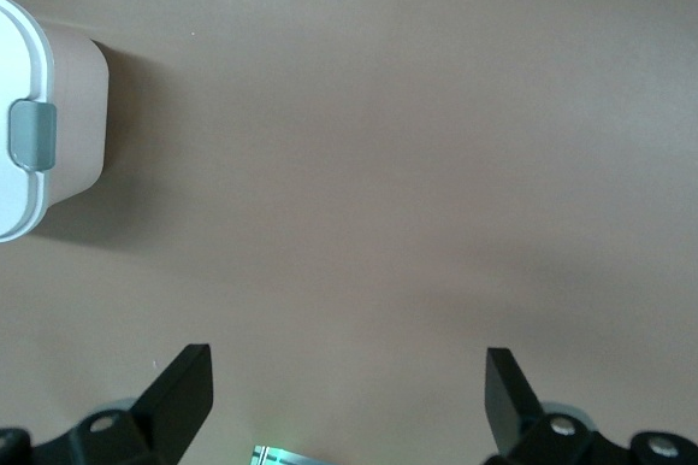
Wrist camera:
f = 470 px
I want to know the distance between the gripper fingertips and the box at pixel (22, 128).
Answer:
433 millimeters away.
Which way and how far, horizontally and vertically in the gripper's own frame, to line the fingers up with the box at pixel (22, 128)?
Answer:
It's 322 millimeters left and 85 millimeters up in the gripper's frame.
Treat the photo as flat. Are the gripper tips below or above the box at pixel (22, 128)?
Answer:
The gripper tips appear below the box at pixel (22, 128) in the photo.
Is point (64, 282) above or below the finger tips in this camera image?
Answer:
In the camera image, point (64, 282) is above the finger tips.
